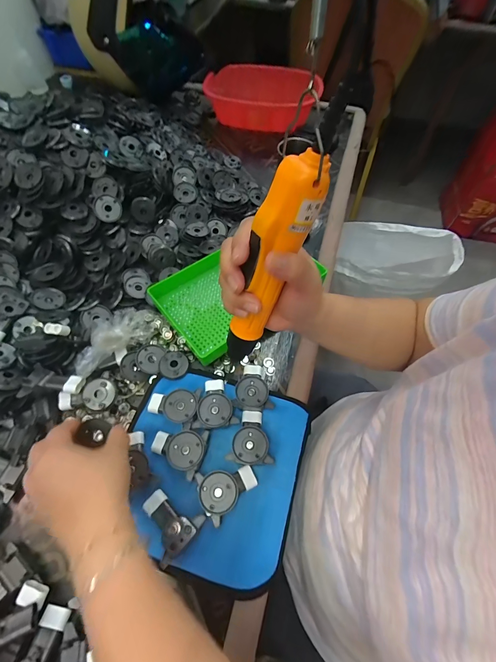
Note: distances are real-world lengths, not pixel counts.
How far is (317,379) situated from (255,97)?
27.61 inches

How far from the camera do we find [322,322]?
29.4 cm

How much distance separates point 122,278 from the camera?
491 millimetres

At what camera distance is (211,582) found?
31.2 centimetres

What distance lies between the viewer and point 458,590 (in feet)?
0.624

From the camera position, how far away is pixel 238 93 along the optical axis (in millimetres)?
758

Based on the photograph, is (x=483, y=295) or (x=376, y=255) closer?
(x=483, y=295)

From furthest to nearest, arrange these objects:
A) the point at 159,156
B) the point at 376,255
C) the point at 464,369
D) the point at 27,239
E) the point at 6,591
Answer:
the point at 376,255 > the point at 159,156 > the point at 27,239 > the point at 6,591 > the point at 464,369

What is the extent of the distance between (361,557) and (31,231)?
0.612m

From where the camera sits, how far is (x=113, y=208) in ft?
1.625

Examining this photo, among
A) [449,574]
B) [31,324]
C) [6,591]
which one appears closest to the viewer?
[449,574]

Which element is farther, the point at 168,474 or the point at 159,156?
the point at 159,156

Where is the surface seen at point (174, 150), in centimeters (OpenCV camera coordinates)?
(-14.4, -35.5, 59.6)

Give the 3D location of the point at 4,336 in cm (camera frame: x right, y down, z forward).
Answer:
(-32.1, 0.8, 40.1)

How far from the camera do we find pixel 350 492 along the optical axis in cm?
32.5

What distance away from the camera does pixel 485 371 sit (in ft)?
0.796

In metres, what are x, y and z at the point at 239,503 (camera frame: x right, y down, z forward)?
(-0.010, 0.194, 0.341)

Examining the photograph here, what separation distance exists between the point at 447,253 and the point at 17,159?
0.910 meters

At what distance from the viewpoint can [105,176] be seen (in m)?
0.494

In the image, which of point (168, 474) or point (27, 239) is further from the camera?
point (27, 239)

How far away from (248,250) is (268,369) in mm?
246

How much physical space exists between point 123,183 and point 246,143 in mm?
370

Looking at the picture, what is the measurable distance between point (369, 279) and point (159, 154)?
0.542 m
